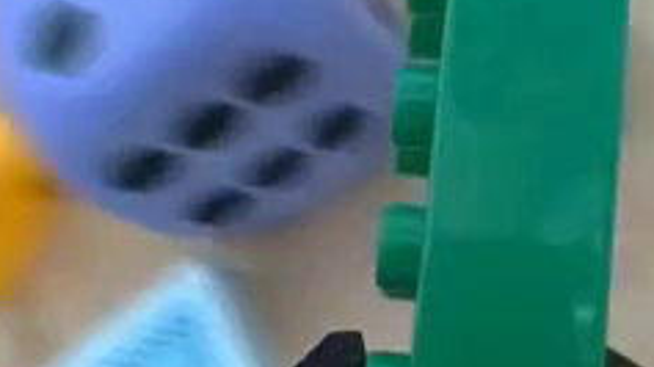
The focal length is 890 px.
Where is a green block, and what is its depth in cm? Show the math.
Pixel: (506, 114)
Edges: (428, 182), (615, 197)
Size in the image = √((615 - 428)² + (197 - 182)²) = 188 px
True size ≈ 1.9 cm
Distance from the camera = focal length × true size / size in the image = 890 × 1.9 / 188 = 9.0 cm
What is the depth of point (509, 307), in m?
0.088
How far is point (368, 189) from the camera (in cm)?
23.8
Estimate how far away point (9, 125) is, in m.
0.278
